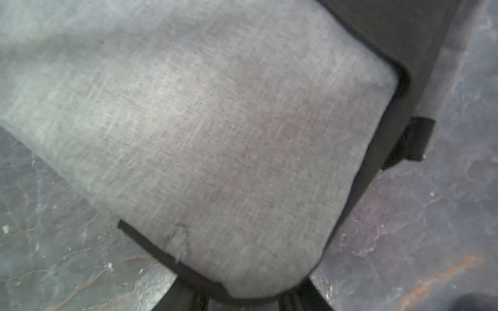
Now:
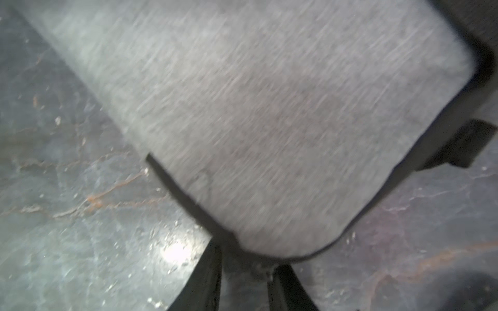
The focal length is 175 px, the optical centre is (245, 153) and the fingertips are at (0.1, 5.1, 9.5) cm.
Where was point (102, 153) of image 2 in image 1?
[59, 256]
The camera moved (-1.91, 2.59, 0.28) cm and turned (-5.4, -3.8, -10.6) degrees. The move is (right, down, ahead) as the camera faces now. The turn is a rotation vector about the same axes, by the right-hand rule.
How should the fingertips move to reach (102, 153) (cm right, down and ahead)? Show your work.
Same point in image 1: (59, 256)
Lens distortion: small, but non-square pixels can throw off triangulation
Depth by eye ≈ 11.1 cm
Right of the camera = (x − centre x) × depth ÷ focal length = (102 − 245) × 11.1 ÷ 175 = -9.1 cm
Down from the camera = (y − centre y) × depth ÷ focal length = (153 − 153) × 11.1 ÷ 175 = 0.0 cm
Offset = (right, down, depth) − fingertips = (-9.1, 0.0, 11.1) − (0.1, 5.1, 9.5) = (-9.2, -5.1, 1.6) cm
If I closed now, would that point be between the fingertips? no
